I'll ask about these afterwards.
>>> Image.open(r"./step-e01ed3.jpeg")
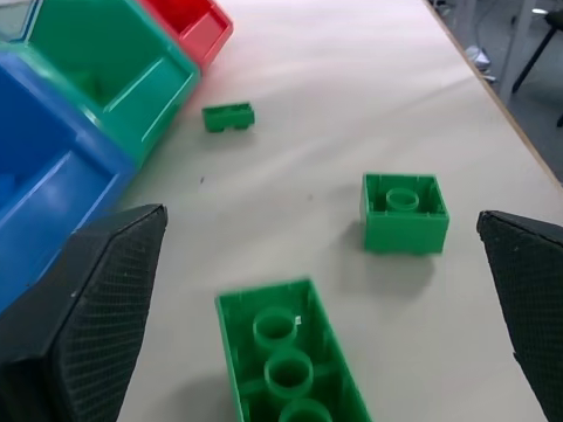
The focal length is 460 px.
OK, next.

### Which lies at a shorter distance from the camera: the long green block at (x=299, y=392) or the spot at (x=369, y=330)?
The long green block at (x=299, y=392) sits closer.

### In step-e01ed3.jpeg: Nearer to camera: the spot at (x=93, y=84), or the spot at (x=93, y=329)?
It's the spot at (x=93, y=329).

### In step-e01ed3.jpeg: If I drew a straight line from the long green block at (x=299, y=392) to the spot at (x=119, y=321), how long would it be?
Around 2.2 inches.

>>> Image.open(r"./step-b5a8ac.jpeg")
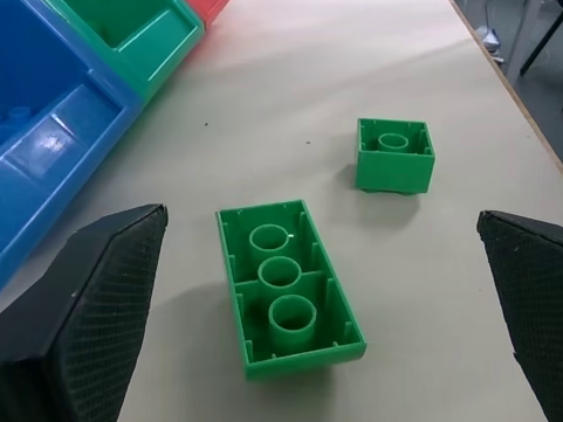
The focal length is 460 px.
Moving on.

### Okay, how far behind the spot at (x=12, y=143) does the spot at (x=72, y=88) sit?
Around 1.1 inches, I think.

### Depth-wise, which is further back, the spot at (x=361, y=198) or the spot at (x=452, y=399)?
I think the spot at (x=361, y=198).

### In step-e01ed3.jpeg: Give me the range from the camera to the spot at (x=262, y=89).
It's about 13.2 inches away.

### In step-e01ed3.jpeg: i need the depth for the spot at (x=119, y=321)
Around 3.0 inches.

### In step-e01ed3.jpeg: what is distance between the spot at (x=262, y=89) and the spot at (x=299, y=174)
It's about 4.7 inches.

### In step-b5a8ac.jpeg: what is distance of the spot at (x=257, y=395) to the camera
Its depth is about 5.1 inches.

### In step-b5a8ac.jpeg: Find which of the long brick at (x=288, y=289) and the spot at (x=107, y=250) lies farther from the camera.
That's the long brick at (x=288, y=289).

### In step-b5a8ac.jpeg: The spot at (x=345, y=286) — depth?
About 6.3 inches.

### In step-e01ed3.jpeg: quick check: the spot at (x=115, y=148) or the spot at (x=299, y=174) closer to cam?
The spot at (x=115, y=148) is nearer the lens.

